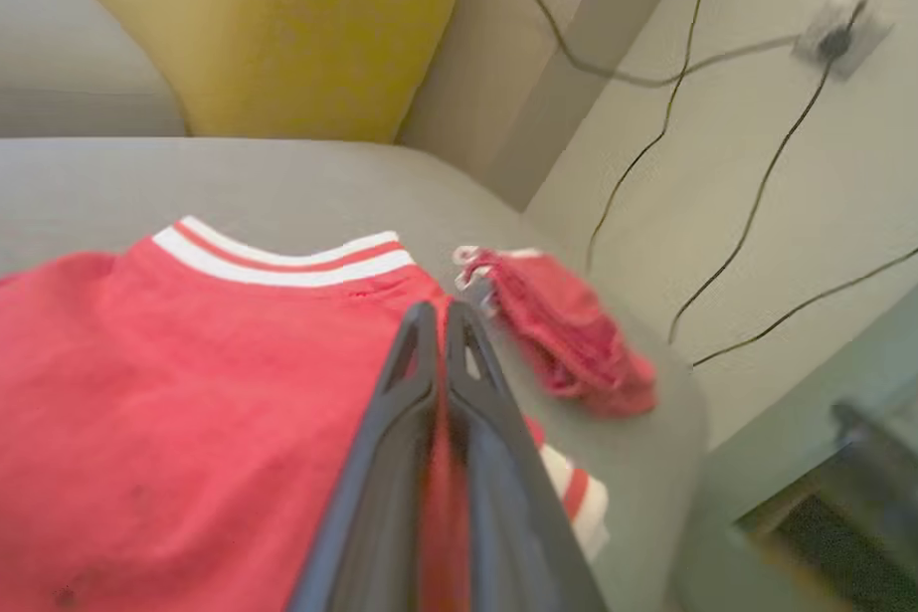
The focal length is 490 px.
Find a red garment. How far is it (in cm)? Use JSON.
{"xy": [591, 369], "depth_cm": 30.6}
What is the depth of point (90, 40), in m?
0.53
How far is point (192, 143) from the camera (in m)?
0.41
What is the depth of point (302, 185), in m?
0.41
